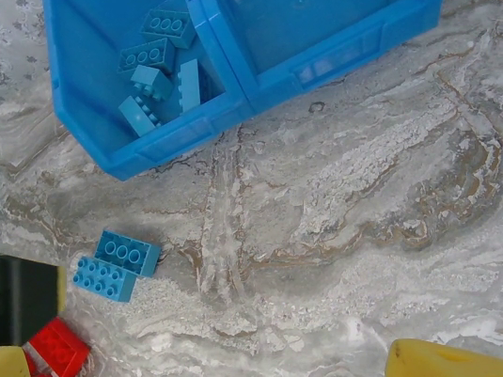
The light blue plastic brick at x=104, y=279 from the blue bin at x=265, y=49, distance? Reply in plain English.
About 0.282 m.

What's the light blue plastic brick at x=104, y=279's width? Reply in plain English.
0.031 m, roughly.

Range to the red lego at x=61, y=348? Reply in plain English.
The camera is 0.368 m from the red lego at x=61, y=348.

